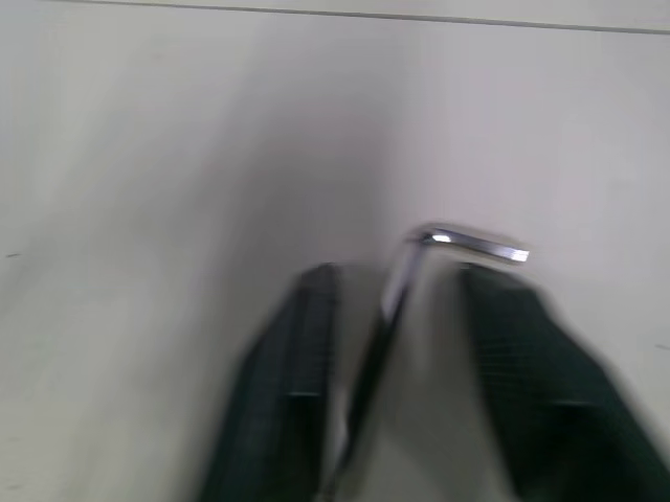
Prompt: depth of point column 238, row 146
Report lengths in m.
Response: ~0.120 m

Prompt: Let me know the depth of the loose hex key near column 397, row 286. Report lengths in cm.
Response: ~9.3 cm

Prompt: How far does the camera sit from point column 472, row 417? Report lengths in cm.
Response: ~8.0 cm

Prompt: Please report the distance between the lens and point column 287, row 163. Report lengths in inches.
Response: ~4.6 in

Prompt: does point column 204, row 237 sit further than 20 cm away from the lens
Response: no

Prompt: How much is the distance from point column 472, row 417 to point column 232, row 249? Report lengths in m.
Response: ~0.068 m

